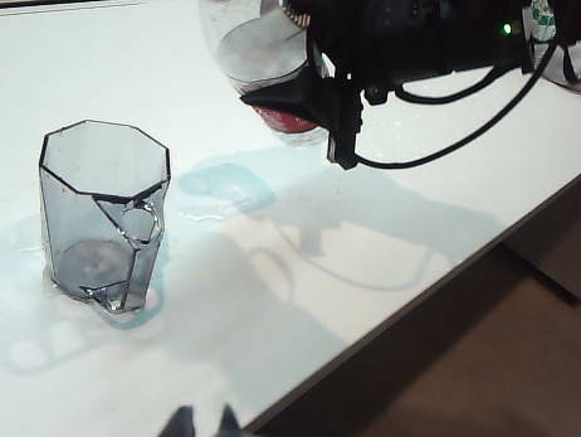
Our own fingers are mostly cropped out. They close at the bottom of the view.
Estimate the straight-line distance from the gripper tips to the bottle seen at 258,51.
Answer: approx 301 mm
